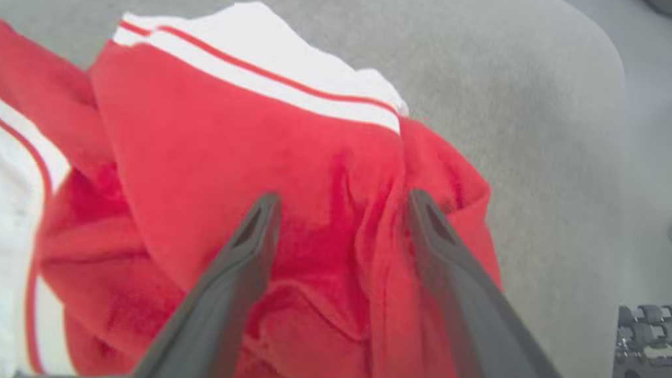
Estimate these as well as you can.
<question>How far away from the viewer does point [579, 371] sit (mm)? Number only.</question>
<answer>150</answer>
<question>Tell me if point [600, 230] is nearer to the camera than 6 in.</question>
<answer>no</answer>
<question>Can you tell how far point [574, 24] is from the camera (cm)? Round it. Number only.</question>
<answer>31</answer>
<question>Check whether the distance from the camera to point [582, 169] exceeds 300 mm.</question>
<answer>no</answer>
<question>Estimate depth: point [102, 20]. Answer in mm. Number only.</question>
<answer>208</answer>
